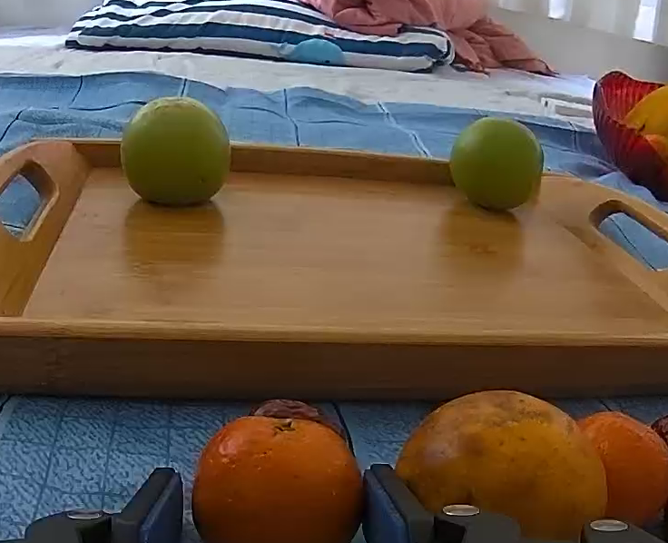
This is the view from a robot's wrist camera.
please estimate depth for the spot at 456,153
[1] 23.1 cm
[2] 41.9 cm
[2]
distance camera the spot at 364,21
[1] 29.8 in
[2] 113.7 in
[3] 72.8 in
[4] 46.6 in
[4]
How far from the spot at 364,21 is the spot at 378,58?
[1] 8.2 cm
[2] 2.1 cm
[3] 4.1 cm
[1]
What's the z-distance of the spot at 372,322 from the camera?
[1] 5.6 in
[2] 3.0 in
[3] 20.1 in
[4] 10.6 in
[4]
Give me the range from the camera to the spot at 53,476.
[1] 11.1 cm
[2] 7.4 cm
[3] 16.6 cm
[3]
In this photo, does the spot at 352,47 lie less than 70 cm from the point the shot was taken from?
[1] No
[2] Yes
[1]
